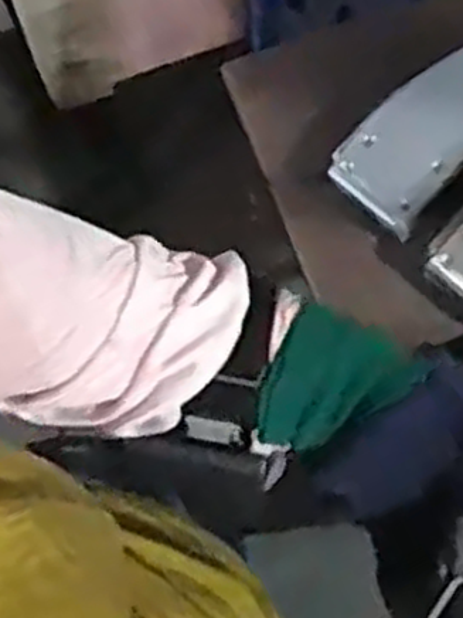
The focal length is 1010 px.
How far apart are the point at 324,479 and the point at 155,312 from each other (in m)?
0.11

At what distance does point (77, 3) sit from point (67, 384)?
2.653ft

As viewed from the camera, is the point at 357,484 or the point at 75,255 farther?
the point at 357,484

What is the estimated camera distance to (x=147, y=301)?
42.5 cm

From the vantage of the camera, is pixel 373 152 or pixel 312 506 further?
pixel 373 152

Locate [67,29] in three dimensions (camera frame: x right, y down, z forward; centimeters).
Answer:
(-18.8, -32.5, 119.9)

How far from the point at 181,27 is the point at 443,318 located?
71.7cm

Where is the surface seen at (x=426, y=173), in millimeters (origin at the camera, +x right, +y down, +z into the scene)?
(121, -84, 617)

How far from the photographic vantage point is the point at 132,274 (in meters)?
0.42

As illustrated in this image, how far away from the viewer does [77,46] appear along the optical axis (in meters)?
1.24

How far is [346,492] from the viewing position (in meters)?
0.45

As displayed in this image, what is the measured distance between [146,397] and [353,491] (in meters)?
0.10

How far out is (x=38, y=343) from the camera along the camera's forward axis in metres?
0.42

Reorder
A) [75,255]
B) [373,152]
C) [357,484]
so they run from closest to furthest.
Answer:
[75,255] → [357,484] → [373,152]

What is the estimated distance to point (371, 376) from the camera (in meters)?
0.45

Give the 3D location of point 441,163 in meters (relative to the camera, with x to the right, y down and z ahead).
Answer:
(0.130, -0.090, 0.615)

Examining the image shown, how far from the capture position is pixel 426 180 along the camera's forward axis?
2.025 ft

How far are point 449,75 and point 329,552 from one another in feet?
2.60

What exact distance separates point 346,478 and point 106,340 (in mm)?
123

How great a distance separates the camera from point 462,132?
2.017ft

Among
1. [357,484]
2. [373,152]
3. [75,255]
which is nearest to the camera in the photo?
[75,255]

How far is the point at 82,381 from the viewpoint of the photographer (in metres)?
0.43
